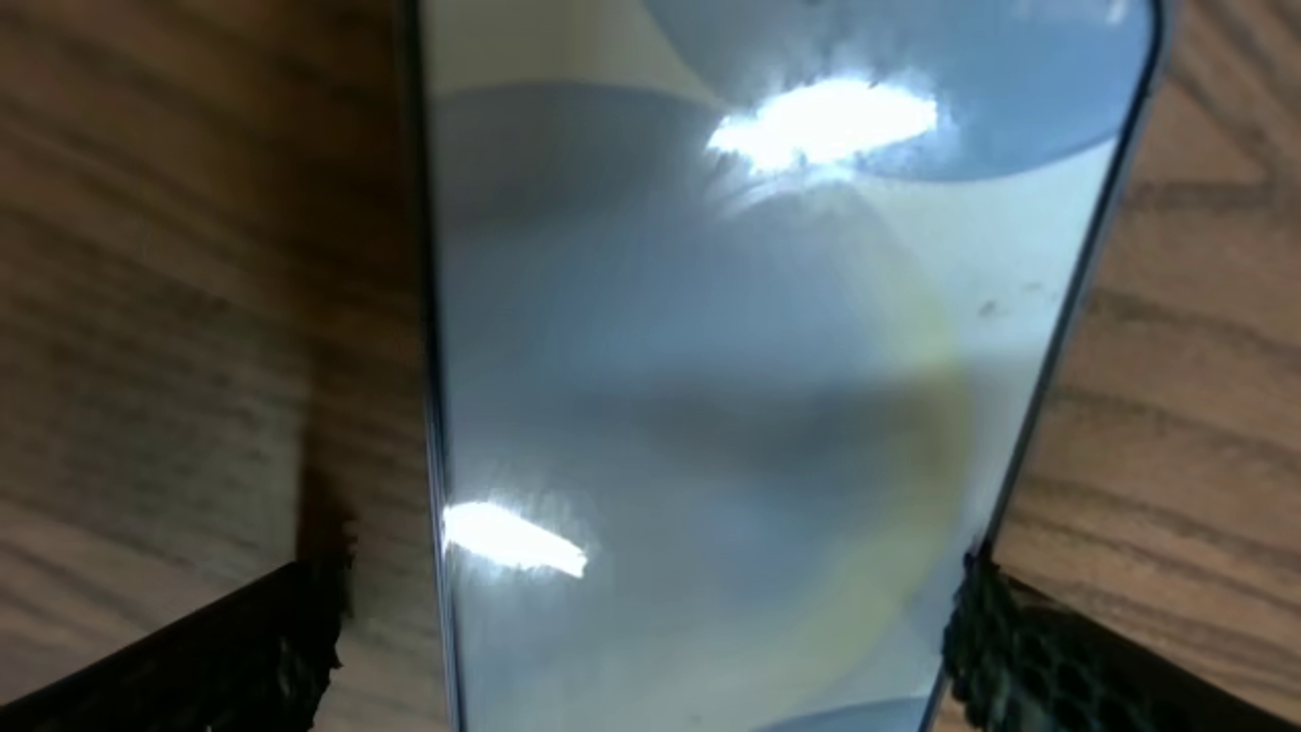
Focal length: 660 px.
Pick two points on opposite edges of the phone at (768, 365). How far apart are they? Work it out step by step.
True size ≈ 8.5 cm
Edges: (429, 365), (1051, 365)
Size in pixels = 1051 − 429 = 622 px
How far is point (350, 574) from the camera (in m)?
0.10
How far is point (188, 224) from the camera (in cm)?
7.6
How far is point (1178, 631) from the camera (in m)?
0.12
